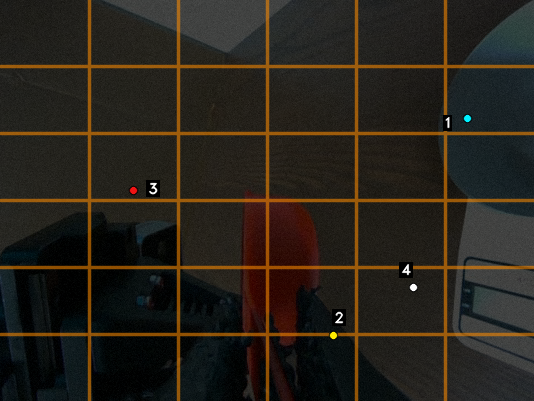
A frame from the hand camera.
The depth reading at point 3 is eighty-three centimetres.
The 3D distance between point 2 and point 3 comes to eighty-three centimetres.
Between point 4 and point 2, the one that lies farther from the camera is point 4.
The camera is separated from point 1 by twenty-two centimetres.
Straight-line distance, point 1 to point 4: fifteen centimetres.
